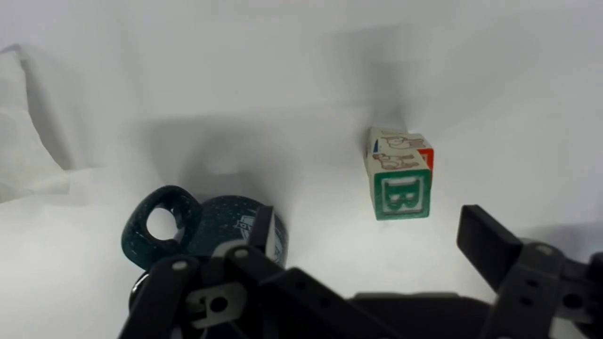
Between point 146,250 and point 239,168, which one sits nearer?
point 146,250

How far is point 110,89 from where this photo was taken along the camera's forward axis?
265 millimetres

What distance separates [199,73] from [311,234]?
0.164 meters

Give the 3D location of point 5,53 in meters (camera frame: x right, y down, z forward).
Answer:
(-0.219, -0.087, 0.255)

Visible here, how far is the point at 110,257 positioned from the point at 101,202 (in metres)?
0.063

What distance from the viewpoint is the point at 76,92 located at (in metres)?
0.268

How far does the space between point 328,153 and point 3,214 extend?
308 mm

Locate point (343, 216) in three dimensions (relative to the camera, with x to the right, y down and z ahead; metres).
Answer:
(0.035, 0.039, 0.301)

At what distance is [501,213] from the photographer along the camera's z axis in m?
0.289

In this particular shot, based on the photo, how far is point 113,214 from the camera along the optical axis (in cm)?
31.6

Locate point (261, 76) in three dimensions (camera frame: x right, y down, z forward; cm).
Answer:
(-3.1, -7.0, 25.4)

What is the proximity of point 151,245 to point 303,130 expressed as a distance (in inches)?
5.36

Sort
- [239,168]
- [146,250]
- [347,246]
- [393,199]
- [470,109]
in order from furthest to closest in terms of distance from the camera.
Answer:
[347,246]
[239,168]
[470,109]
[146,250]
[393,199]

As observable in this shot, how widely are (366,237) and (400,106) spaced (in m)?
0.119

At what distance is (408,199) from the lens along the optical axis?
18.9 cm

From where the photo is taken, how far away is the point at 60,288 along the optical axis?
359 millimetres

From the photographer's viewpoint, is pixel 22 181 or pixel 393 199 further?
pixel 22 181

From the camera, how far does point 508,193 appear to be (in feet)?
0.923

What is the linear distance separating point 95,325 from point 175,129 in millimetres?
258

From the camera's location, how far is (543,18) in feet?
0.742

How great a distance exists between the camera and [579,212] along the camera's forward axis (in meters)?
0.284

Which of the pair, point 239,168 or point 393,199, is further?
point 239,168

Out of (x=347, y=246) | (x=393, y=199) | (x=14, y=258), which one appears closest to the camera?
(x=393, y=199)
